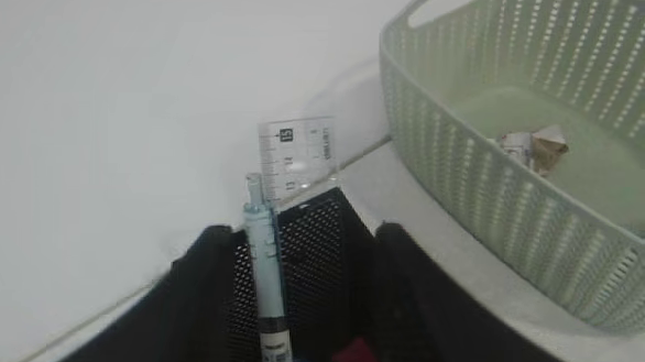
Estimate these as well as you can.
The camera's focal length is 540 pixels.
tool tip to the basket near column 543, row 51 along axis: 0.272 metres
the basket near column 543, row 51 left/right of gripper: right
